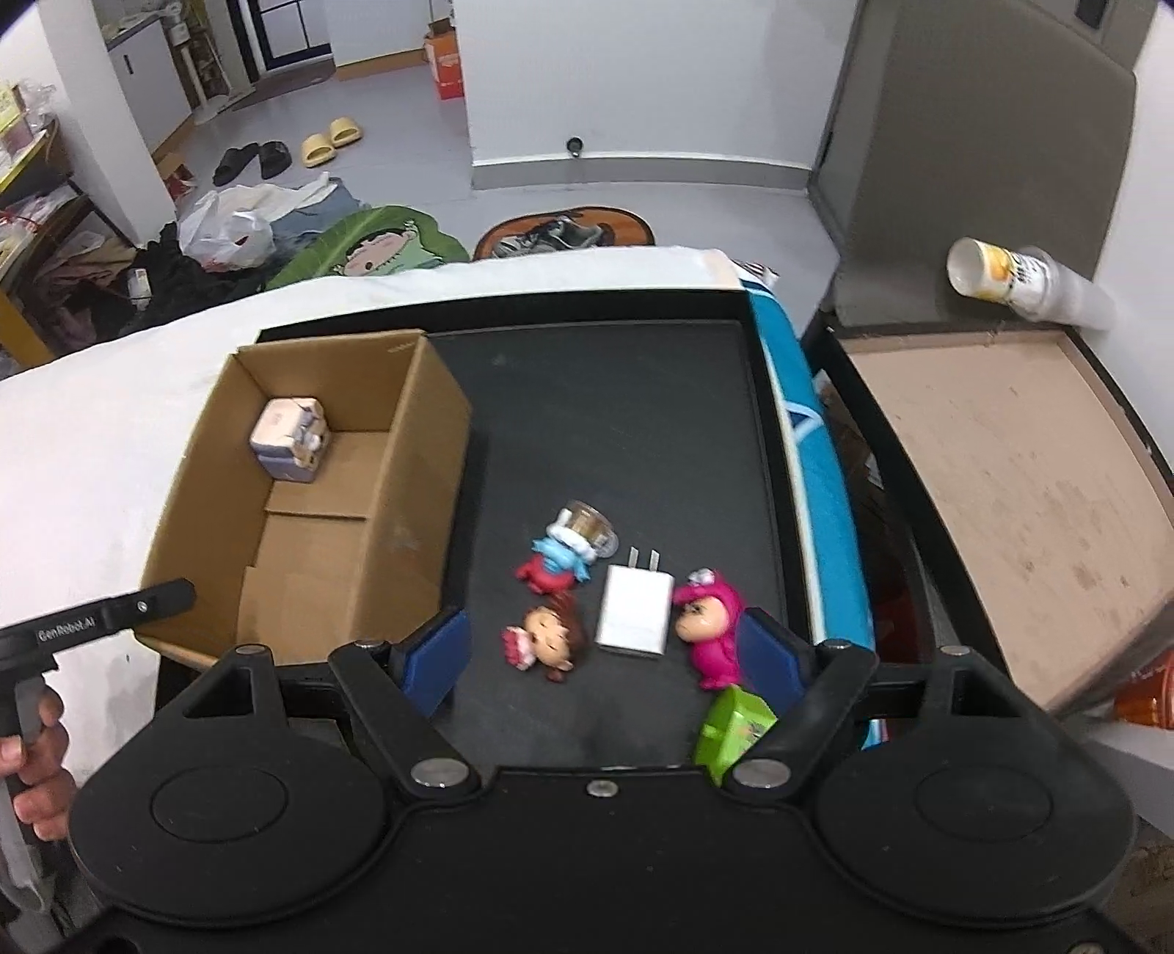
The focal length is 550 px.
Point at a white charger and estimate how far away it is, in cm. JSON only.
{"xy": [637, 597], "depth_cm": 30.9}
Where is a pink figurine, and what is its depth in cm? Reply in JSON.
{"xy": [711, 604], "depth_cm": 29.2}
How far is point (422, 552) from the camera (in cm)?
27.6
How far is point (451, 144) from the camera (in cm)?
142.3
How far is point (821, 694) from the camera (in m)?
0.073
